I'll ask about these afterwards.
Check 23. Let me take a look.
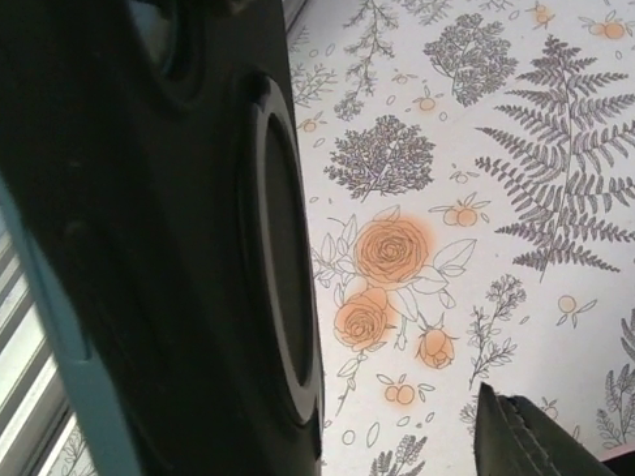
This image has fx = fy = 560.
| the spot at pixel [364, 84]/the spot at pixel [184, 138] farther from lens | the spot at pixel [364, 84] |
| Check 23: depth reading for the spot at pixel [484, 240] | 28.1 cm |
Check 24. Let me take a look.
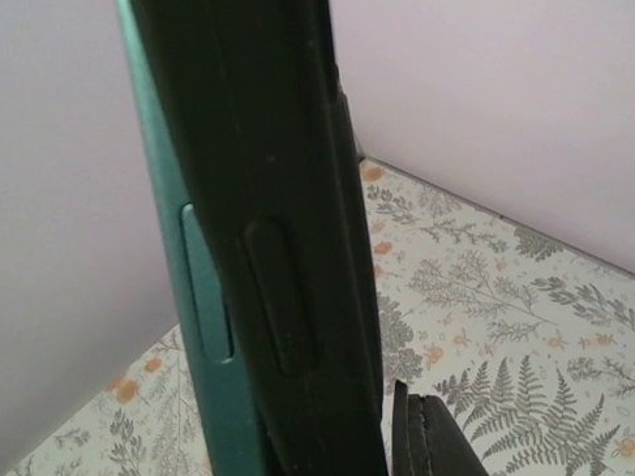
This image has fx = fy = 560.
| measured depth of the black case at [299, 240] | 4.7 cm |
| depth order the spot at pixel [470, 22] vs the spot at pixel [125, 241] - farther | the spot at pixel [125, 241] |
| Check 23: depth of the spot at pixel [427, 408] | 25.2 cm |
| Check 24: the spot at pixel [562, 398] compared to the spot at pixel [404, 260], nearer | the spot at pixel [562, 398] |
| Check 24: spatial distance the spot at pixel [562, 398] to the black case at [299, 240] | 47.1 cm |
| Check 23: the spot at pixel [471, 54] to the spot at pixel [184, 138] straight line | 32.5 cm |
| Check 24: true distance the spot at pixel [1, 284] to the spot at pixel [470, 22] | 55.5 cm |
